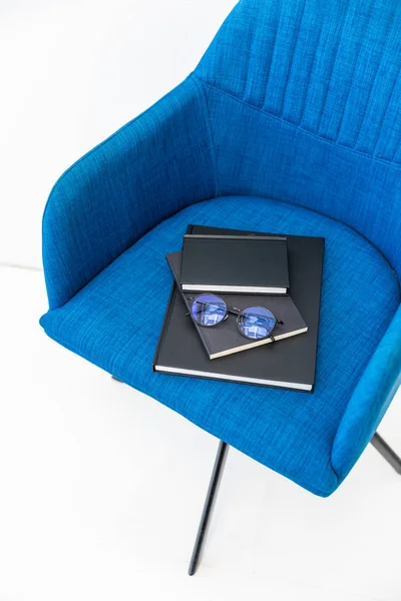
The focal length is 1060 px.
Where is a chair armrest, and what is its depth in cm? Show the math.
Location: (127, 188)
Opposite edges: (45, 278), (204, 98)
Apparent size = √((204 - 45)² + (278 - 98)²) = 240 px
Real size ≈ 34.8 cm
Distance from the camera = focal length · real size / apparent size = 1060 · 34.8 / 240 = 153.7 cm
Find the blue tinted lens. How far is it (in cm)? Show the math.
Location: (256, 323)
Opposite edges: (238, 323), (275, 322)
Apparent size = √((275 - 238)² + (323 - 322)²) = 37 px
Real size ≈ 5.0 cm
Distance from the camera = focal length · real size / apparent size = 1060 · 5.0 / 37 = 143.2 cm
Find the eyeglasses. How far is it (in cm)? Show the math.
Location: (245, 317)
Opposite edges: (191, 306), (282, 323)
Apparent size = √((282 - 191)² + (323 - 306)²) = 93 px
Real size ≈ 12.4 cm
Distance from the camera = focal length · real size / apparent size = 1060 · 12.4 / 93 = 141.3 cm
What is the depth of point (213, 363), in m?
1.410
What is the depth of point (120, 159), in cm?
151.1
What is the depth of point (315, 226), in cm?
161.4
